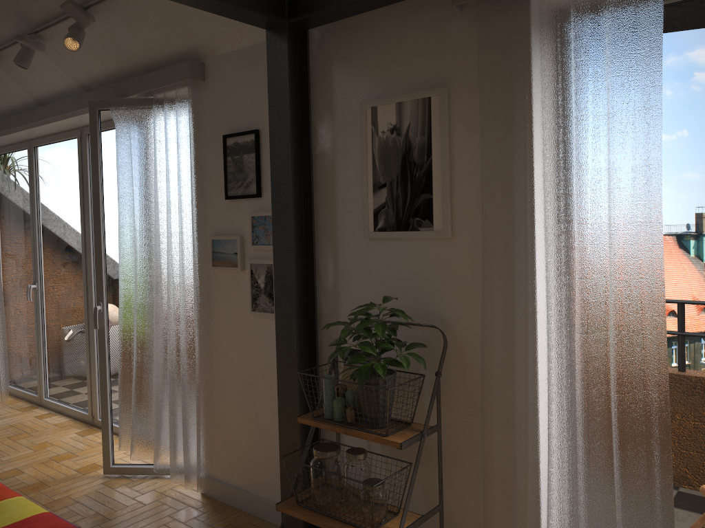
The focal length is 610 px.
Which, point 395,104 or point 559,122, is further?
point 395,104

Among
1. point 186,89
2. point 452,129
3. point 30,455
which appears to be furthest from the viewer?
point 30,455

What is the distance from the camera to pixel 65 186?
15.8 feet

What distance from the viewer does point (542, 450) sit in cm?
213

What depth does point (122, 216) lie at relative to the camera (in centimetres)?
356

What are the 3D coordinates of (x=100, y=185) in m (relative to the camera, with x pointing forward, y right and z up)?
(3.61, -1.49, 0.31)

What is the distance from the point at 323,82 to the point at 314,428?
1.49 meters

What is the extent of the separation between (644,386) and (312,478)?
3.95ft

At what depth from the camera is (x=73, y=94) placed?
410 centimetres

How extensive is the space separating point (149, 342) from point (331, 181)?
161 centimetres

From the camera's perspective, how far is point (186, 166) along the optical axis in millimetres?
3339

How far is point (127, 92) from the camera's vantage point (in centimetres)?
358

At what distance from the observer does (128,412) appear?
360 centimetres

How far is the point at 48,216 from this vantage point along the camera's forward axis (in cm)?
501

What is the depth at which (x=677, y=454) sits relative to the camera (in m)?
2.09

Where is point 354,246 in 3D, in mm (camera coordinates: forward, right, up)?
(2648, 10, -36)

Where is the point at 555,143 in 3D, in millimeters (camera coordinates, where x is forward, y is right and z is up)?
(2023, 675, 315)

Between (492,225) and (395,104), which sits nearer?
(492,225)

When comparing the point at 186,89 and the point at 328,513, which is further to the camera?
the point at 186,89

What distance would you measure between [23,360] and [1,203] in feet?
4.77

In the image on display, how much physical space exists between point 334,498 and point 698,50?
2.00 metres

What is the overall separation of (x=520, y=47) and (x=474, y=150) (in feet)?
1.28

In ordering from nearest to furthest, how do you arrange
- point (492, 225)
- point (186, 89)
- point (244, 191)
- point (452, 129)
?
point (492, 225) → point (452, 129) → point (244, 191) → point (186, 89)
